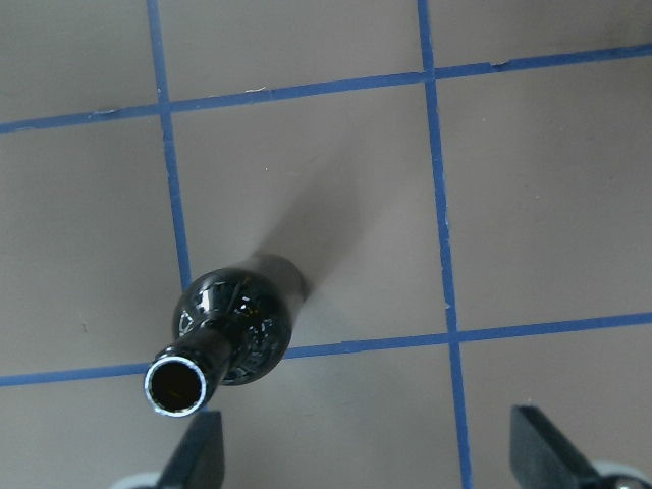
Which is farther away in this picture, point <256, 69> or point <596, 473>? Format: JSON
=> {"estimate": "point <256, 69>"}
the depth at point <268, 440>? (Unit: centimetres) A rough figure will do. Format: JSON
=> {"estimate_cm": 45}
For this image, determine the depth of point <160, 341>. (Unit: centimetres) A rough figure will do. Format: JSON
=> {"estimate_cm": 44}
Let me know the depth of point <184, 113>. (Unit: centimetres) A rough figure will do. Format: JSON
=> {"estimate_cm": 43}
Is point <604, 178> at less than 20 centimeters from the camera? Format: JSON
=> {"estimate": false}
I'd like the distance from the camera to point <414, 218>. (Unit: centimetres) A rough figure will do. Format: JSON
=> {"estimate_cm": 43}
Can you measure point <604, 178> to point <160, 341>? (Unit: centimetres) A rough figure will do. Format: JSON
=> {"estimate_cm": 43}
